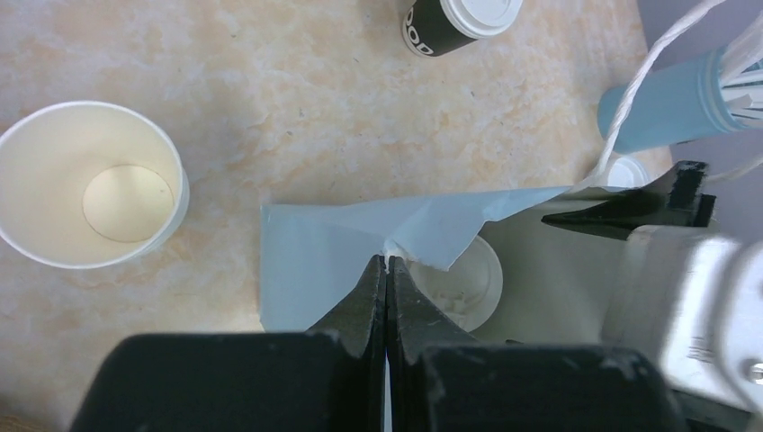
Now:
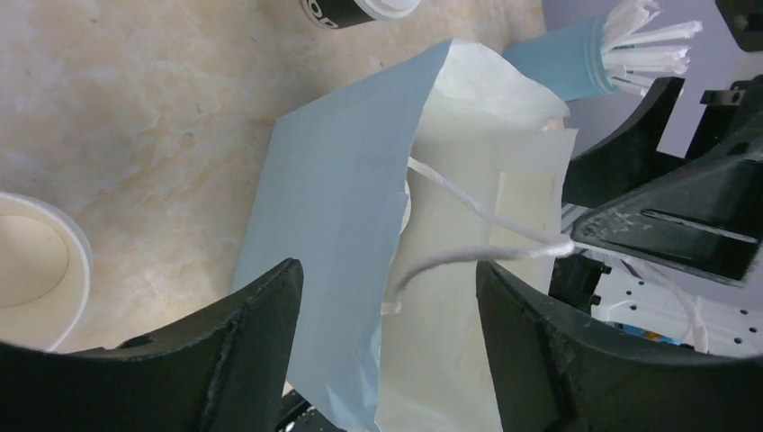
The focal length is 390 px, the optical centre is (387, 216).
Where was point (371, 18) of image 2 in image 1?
[466, 39]
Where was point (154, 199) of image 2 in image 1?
[250, 184]
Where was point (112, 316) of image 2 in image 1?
[196, 283]
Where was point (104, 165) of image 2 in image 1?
[217, 148]
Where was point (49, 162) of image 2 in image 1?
[177, 140]
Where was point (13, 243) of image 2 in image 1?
[136, 191]
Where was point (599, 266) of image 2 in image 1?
hidden
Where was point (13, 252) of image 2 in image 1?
[134, 198]
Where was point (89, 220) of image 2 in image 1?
[196, 193]
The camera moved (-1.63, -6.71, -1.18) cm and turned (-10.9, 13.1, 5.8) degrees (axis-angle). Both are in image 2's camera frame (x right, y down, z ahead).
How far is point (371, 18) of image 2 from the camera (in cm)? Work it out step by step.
In image 1: (466, 39)
Lens distortion: small
With the camera's turn undone = (466, 39) rotated by (10.9, -13.1, -5.8) degrees = (355, -60)
Disparity in y = -60 - 18 = -78 px
Pixels from centre = -60 - 216 = -276 px
Depth = (focal length · move down - pixels from centre · move ahead) / disparity = (390 · (-6.71) - (-276) · (-1.18)) / (-78) = (-2616.9 - 325.68) / (-78) = -2942.58 / (-78) = 37.7 cm
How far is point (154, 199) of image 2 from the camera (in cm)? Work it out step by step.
In image 1: (250, 184)
Lens distortion: small
With the camera's turn undone = (250, 184) rotated by (10.9, -13.1, -5.8) degrees = (125, 120)
Disparity in y = 120 - 199 = -79 px
Pixels from centre = 120 - 216 = -96 px
Depth = (focal length · move down - pixels from centre · move ahead) / disparity = (390 · (-6.71) - (-96) · (-1.18)) / (-79) = (-2616.9 - 113.28) / (-79) = -2730.18 / (-79) = 34.6 cm
